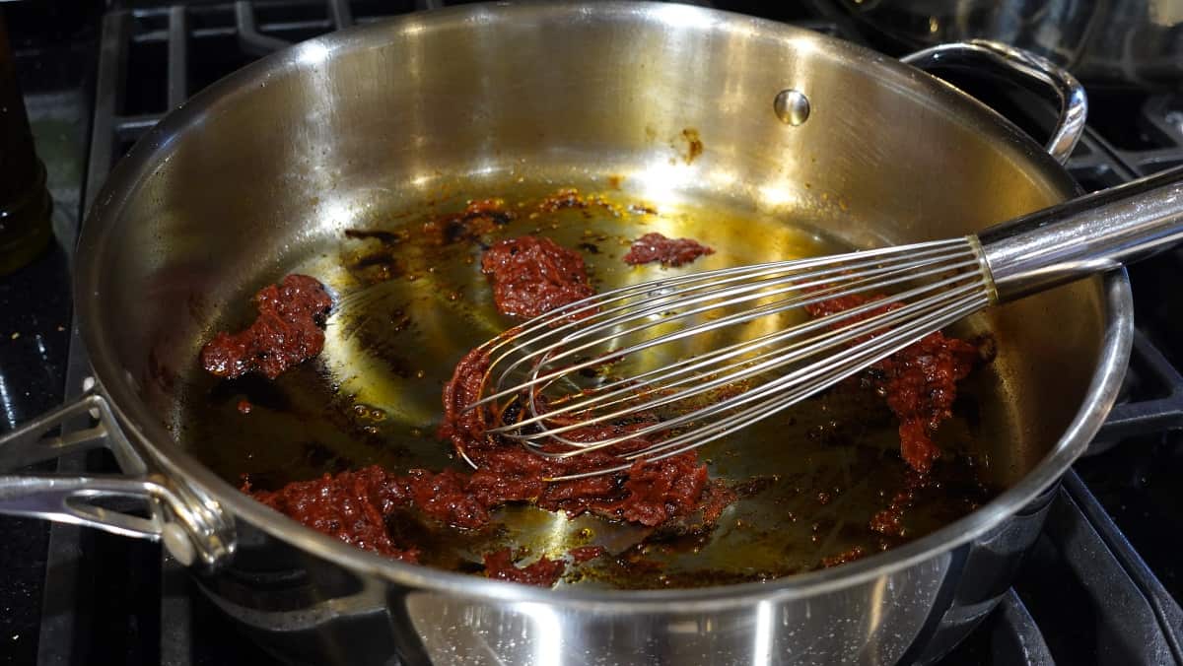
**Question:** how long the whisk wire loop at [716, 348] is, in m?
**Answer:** Around 0.163 metres

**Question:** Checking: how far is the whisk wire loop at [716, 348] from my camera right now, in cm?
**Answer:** Around 53.5 centimetres

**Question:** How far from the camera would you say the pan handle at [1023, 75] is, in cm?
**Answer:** Around 52.5 centimetres

